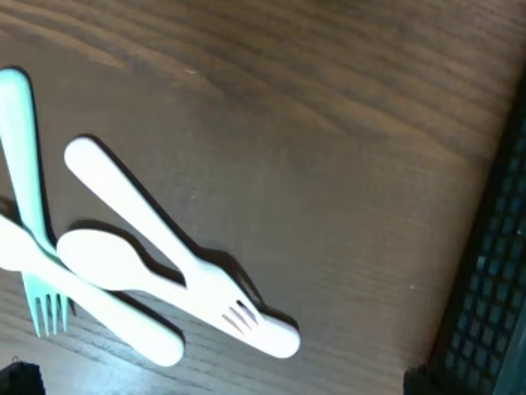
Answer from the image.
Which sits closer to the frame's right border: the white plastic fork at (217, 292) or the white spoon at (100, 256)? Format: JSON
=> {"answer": "the white plastic fork"}
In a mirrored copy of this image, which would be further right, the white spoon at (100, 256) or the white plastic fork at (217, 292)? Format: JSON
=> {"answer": "the white spoon"}
